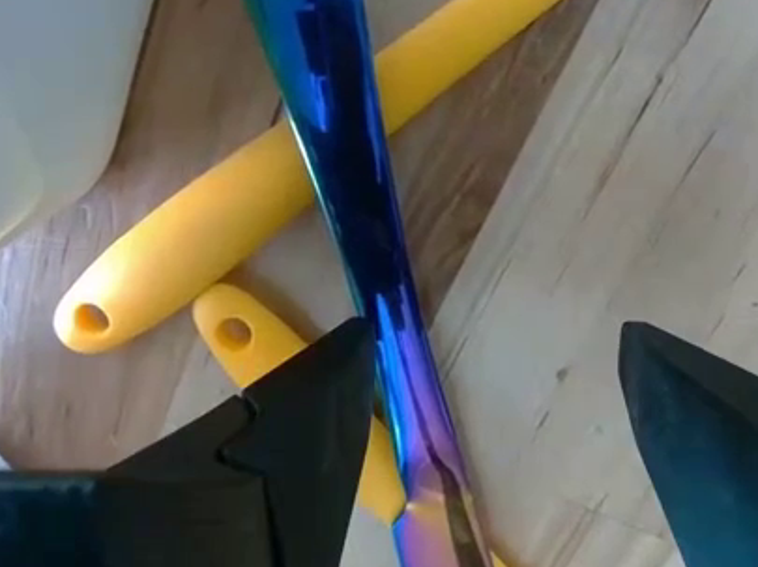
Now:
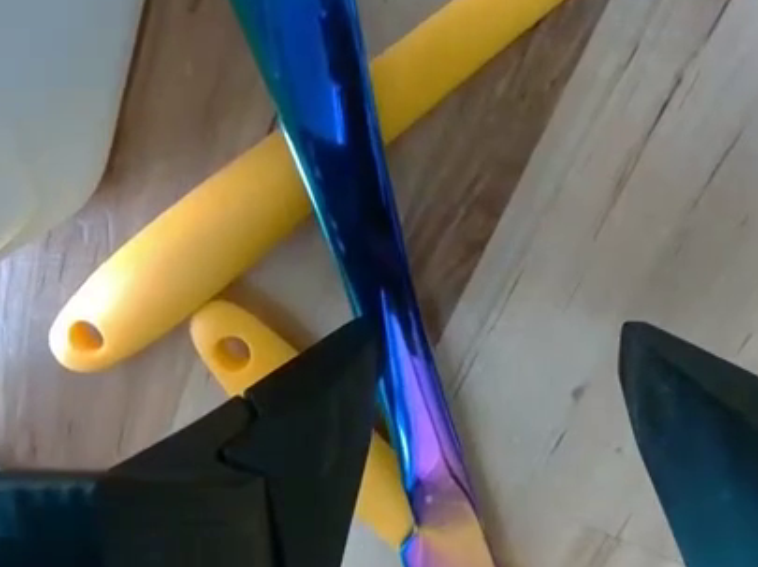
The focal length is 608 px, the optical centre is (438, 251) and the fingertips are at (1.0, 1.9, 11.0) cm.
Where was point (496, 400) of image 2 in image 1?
[484, 379]
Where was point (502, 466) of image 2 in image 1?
[488, 442]
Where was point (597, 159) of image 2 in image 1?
[583, 154]
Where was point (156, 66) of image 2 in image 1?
[163, 58]
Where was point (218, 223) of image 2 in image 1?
[220, 211]
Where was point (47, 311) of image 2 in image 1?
[49, 294]
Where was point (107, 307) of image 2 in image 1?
[112, 291]
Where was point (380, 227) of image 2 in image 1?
[380, 216]
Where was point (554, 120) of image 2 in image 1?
[543, 116]
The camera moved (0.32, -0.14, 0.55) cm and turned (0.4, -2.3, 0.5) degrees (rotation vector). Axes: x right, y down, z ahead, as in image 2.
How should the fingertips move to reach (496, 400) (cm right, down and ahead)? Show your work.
Same point in image 1: (484, 379)
Lens distortion: small, but the point shifts too little to triangulate reliably
Depth by eye ≈ 11.1 cm
Right of the camera = (x − centre x) × depth ÷ focal length = (496 − 438) × 11.1 ÷ 608 = 1.1 cm
Down from the camera = (y − centre y) × depth ÷ focal length = (400 − 251) × 11.1 ÷ 608 = 2.7 cm
Offset = (right, down, depth) − fingertips = (1.1, 2.7, 11.1) − (1.0, 1.9, 11.0) = (0.1, 0.8, 0.1) cm
Between the fingers? yes
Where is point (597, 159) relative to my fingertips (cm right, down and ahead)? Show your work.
Same point in image 1: (583, 154)
Lens distortion: small
With the camera's turn undone = (583, 154) rotated by (-0.4, 2.3, -0.5) degrees = (608, 156)
Parallax in x = 608 − 597 = 11 px
Pixels from centre = 608 − 438 = 170 px
Depth = (focal length × move right − pixels from centre × move ahead) ÷ parallax = (608 × 0.32 − 170 × 0.55) ÷ 11 = (194.56 − 93.5) ÷ 11 = 101.06 ÷ 11 = 9.2 cm
Right of the camera = (x − centre x) × depth ÷ focal length = (597 − 438) × 9.2 ÷ 608 = 2.4 cm
Down from the camera = (y − centre y) × depth ÷ focal length = (159 − 251) × 9.2 ÷ 608 = -1.4 cm
Offset = (right, down, depth) − fingertips = (2.4, -1.4, 9.2) − (1.0, 1.9, 11.0) = (1.4, -3.3, -1.8) cm
Between the fingers? no
